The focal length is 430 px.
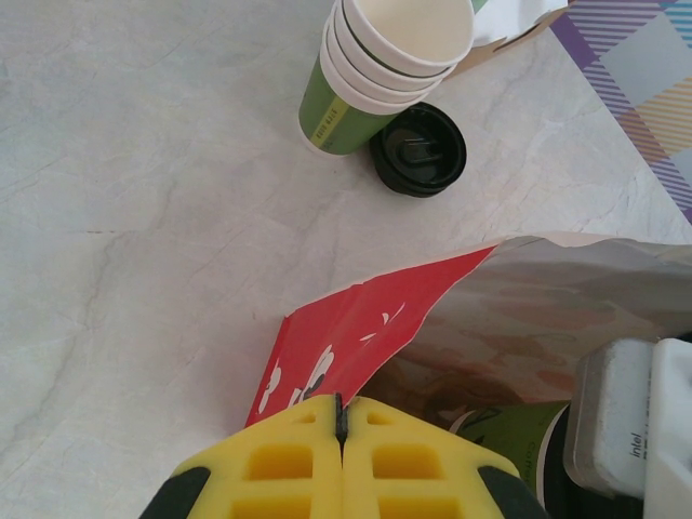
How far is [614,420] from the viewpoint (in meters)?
0.11

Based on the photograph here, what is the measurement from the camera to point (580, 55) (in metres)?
0.62

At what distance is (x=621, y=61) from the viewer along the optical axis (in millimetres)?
588

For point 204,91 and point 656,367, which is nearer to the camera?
point 656,367

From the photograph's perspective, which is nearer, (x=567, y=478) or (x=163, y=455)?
(x=567, y=478)

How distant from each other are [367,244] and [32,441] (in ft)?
0.92

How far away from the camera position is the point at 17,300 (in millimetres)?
278

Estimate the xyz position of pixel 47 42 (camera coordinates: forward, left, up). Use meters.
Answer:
(0.322, 0.224, 0.167)

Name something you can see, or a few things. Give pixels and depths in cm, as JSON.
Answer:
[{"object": "loose black lid", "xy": [420, 151], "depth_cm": 40.3}]

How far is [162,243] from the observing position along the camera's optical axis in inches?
12.60

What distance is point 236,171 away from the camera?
35.4cm

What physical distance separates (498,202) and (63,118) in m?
0.40

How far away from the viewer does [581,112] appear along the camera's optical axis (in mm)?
539

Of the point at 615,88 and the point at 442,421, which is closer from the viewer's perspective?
the point at 442,421

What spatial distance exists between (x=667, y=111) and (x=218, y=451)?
2.427 ft

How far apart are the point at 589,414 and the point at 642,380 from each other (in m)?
0.02

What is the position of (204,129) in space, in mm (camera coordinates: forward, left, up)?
(352, 112, 110)

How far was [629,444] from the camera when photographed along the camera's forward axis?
109 millimetres
